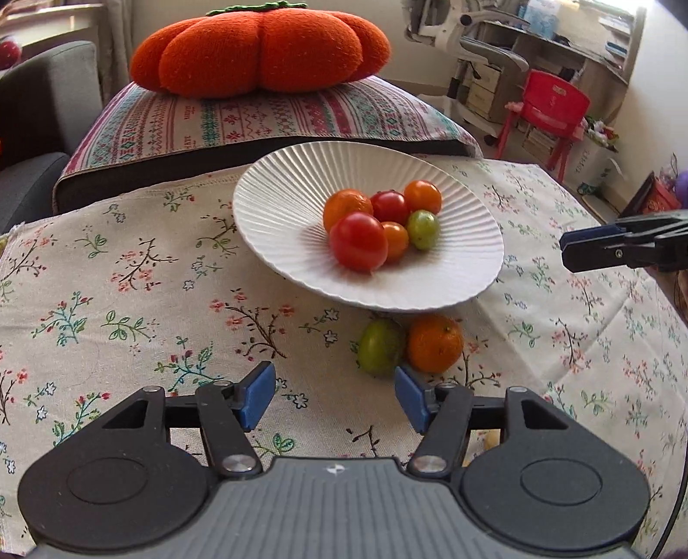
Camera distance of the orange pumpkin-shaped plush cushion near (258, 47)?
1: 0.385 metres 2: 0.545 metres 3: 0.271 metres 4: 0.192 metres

3

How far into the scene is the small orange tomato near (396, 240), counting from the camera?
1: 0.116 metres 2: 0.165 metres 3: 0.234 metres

3

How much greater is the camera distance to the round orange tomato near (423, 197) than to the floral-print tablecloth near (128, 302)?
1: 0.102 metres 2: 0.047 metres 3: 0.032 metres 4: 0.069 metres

4

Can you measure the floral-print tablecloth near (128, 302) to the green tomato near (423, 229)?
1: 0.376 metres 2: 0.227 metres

2

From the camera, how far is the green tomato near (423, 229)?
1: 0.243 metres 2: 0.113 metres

1

